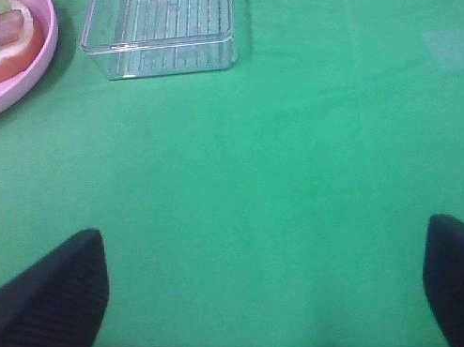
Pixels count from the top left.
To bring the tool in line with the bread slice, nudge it left.
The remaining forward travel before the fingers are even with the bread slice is 33.7 centimeters.
